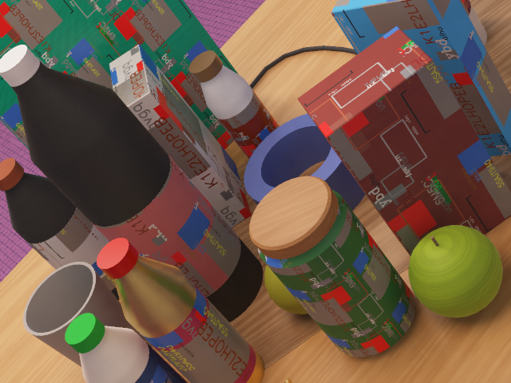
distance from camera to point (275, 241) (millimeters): 792
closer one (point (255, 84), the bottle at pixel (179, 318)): bottle at pixel (179, 318)
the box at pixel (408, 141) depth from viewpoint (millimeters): 819
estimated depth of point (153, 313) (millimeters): 838
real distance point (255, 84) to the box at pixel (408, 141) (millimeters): 428
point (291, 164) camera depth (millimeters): 1066
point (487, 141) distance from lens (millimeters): 935
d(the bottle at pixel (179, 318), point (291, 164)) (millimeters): 270
